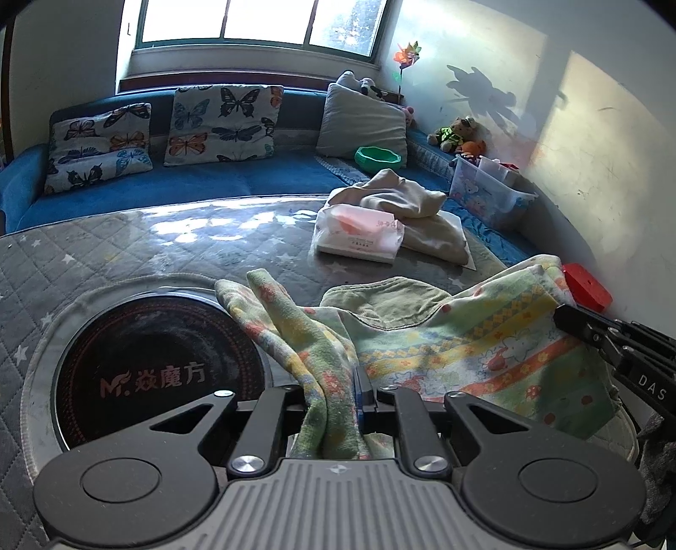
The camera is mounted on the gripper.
<question>How far off is the quilted worktop at column 127, row 250 from point column 393, row 96, in cm? Leave out the unit.</question>
<answer>236.7</answer>
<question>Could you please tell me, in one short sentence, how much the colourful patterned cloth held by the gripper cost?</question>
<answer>I'm sorry, but I can't tell from the photo how much the cloth cost.</answer>
<question>How much is the distance from point column 109, row 131 to point column 292, row 177, in cm? Leave out the unit.</question>
<answer>104.6</answer>
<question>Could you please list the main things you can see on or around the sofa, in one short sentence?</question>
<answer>There are butterfly-patterned cushions, a plain light cushion, a green bowl, some soft toys and a clear plastic bin.</answer>
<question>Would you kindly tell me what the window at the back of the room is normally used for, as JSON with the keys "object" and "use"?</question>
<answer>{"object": "window", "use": "letting light into the room and seeing outside"}</answer>
